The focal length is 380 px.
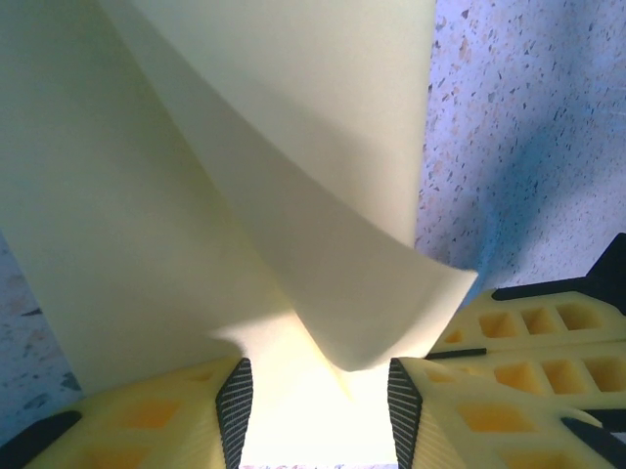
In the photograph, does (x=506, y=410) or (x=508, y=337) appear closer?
(x=506, y=410)

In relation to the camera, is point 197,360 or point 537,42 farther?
point 537,42

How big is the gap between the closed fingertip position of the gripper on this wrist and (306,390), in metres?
0.023

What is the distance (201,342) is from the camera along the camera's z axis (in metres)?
0.082

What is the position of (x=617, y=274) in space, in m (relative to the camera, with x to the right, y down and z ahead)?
(0.113, 0.015, 0.139)

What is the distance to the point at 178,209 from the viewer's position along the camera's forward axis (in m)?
0.069

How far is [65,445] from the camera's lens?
5.3 cm

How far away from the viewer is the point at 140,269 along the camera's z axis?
2.67 inches

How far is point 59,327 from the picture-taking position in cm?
6.2

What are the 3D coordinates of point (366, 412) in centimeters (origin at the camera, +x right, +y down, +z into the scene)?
(2.0, 6.6, 14.0)

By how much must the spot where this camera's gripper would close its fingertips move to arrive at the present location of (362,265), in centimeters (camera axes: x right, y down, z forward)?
(1.2, -2.6, 1.3)

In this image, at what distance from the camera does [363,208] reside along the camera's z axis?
100 millimetres

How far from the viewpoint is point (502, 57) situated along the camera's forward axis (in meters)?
0.122

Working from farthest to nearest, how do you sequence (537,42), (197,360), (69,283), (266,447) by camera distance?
(537,42), (266,447), (197,360), (69,283)

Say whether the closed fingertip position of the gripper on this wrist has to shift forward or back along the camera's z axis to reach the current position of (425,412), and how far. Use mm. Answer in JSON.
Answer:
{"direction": "back", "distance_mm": 30}

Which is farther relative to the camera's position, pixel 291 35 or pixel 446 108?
pixel 446 108

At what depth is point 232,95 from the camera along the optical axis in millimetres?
68

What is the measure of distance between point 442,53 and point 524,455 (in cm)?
9.4

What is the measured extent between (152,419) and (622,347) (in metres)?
0.121

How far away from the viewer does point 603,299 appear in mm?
120

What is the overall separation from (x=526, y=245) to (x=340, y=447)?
0.137 metres

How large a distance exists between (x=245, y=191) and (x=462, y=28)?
7.8 centimetres

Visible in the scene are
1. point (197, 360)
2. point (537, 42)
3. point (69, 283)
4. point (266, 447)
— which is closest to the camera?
point (69, 283)

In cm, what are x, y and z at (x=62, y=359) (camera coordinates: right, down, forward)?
(-4.3, 2.1, 6.4)

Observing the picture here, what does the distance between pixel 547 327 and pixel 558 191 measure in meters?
0.113

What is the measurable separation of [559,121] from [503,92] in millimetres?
62

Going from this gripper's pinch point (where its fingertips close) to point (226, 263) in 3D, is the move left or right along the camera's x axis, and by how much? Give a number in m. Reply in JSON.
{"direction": "left", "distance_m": 0.019}
